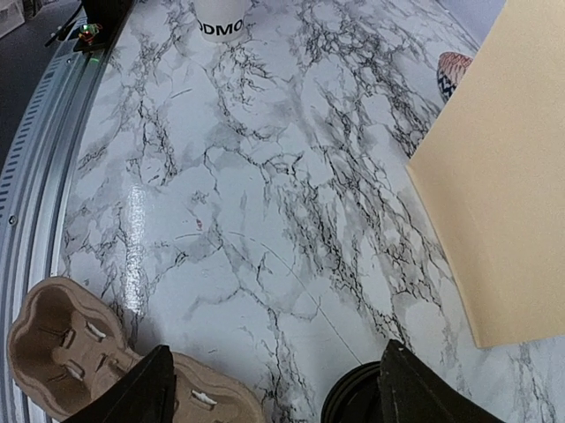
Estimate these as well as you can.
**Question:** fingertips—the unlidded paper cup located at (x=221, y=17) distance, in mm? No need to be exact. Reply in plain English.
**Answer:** I'd put it at 412 mm.

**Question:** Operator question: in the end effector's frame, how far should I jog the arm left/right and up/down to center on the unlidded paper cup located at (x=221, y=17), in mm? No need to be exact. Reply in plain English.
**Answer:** You'd move 73 mm left and 168 mm up.

